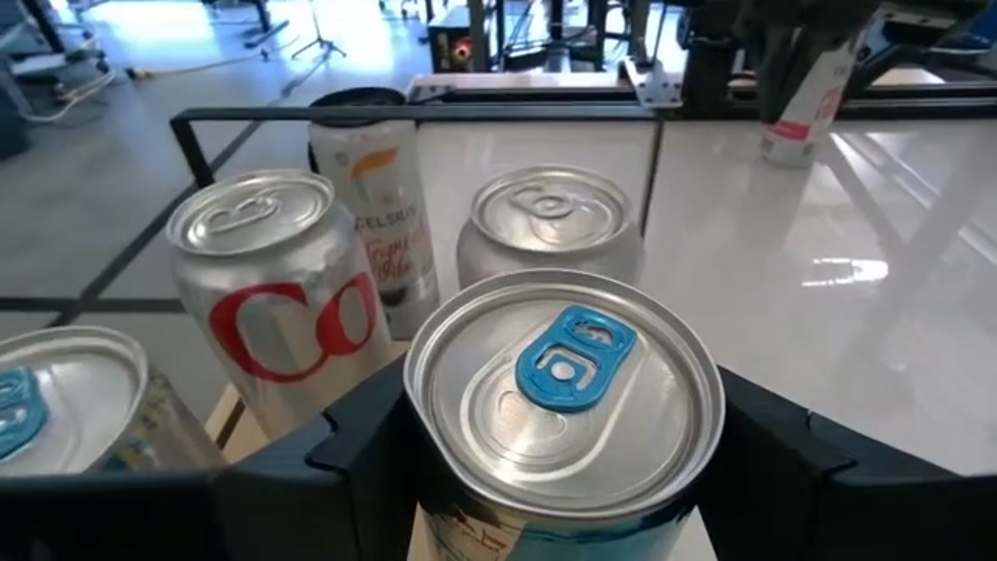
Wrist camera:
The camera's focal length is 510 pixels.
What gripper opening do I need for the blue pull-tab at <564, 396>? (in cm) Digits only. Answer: 1.5
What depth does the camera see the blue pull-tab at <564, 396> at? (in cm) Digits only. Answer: 8.2
